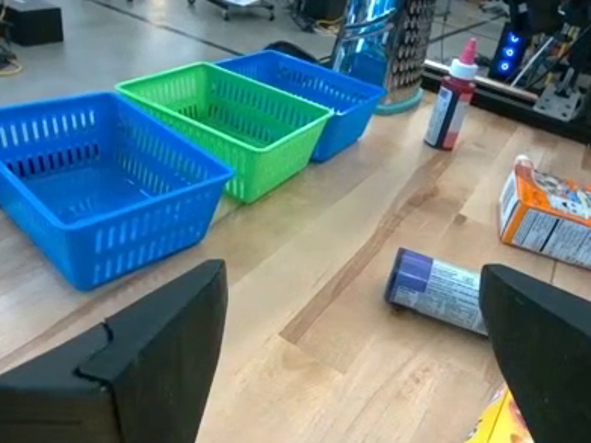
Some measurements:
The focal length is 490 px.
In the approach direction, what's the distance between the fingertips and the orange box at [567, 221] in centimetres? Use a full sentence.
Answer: The forward offset of the orange box at [567, 221] from the gripper's fingertips along the gripper's axis is 29.9 cm.
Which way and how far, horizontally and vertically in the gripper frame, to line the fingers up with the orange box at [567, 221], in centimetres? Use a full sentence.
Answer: To line the gripper up with the orange box at [567, 221] in its own frame, it should move 21.4 cm right and 11.2 cm down.
